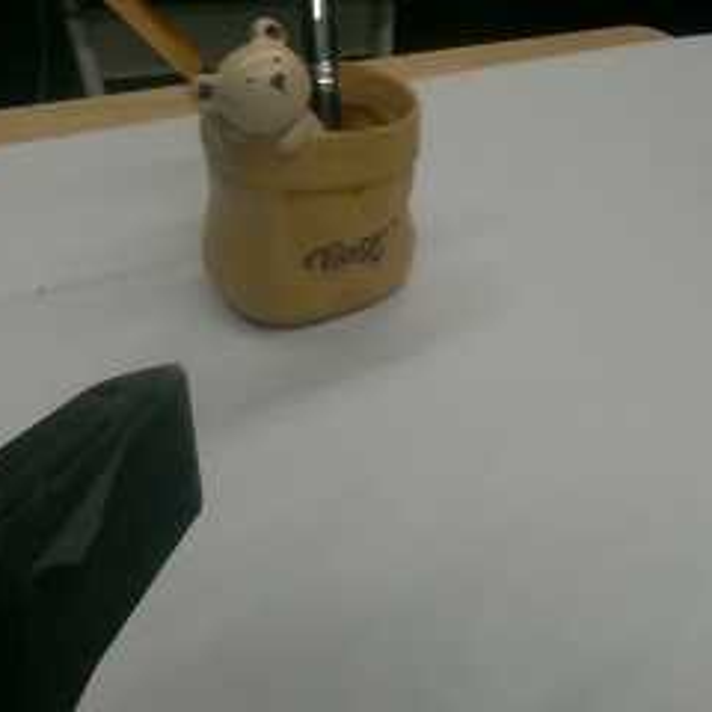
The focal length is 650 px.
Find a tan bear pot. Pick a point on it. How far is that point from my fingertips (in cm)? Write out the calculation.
Where the fingertips would meet: at (503, 399), depth ≈ 11.4 cm
Tan bear pot: at (307, 223), depth ≈ 22.2 cm
Forward = object depth - fingertip depth = 22.2 - 11.4 = 10.8 cm
Right of the fingertips ≈ -5.8 cm
Down from the fingertips ≈ -5.3 cm
Straight-line distance = √(forward² + right² + down²) = √(10.8² + (-5.8)² + (-5.3)²) = 13.4 cm
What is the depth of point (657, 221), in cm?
34.7
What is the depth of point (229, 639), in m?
0.16
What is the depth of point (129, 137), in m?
0.35
